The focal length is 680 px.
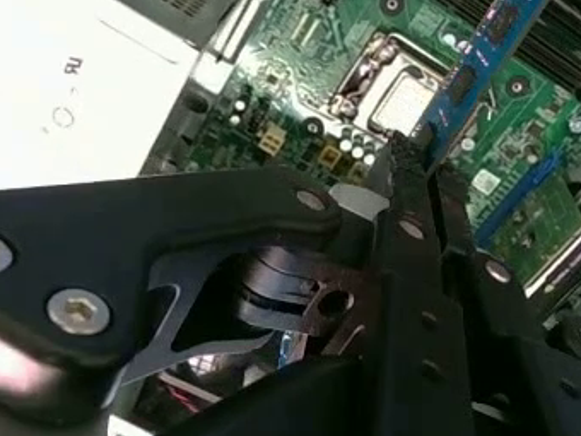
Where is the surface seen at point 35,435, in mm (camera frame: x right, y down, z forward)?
(-26, 22, 72)

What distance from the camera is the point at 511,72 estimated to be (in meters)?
0.326

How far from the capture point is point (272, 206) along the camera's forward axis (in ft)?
0.362

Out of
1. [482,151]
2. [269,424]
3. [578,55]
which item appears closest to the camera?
[269,424]

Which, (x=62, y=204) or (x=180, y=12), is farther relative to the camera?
(x=180, y=12)

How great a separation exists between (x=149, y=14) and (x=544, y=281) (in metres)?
0.207

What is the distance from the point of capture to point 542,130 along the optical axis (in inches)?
13.32

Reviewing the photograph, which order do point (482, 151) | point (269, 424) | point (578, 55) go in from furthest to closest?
1. point (482, 151)
2. point (578, 55)
3. point (269, 424)

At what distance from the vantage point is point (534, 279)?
0.990 feet

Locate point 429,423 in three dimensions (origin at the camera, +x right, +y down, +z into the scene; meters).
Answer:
(0.015, 0.023, 0.073)

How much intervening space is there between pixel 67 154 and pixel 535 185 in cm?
22.9

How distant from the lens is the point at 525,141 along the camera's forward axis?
0.343 meters

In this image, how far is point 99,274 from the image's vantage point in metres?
0.081

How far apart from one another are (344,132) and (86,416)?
289 mm

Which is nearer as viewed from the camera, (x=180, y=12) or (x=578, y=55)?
(x=180, y=12)

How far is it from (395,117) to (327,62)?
0.043 meters

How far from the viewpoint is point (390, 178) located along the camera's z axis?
146 mm

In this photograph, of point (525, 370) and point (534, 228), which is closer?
point (525, 370)

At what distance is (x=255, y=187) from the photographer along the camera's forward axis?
11.3 centimetres

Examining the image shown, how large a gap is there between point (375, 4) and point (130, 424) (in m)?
0.212

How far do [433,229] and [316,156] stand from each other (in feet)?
0.778

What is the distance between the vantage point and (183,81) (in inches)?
7.89

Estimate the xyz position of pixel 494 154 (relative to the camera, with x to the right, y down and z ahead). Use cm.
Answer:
(10.8, -3.3, 34.9)
